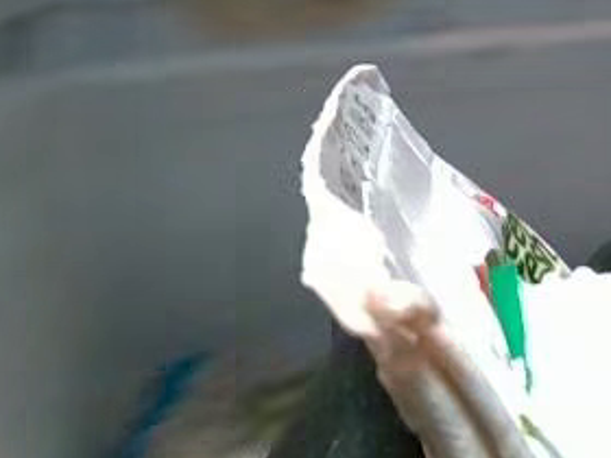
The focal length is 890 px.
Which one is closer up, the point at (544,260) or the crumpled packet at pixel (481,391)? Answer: Looks like the crumpled packet at pixel (481,391).
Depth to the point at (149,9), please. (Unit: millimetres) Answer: 298 millimetres.
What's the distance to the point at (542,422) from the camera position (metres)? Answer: 0.065 metres.
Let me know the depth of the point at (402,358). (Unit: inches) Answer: Roughly 2.5 inches from the viewpoint.
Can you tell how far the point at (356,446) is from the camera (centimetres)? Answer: Roughly 6.3 centimetres from the viewpoint.
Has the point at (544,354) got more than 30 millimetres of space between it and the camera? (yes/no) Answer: yes
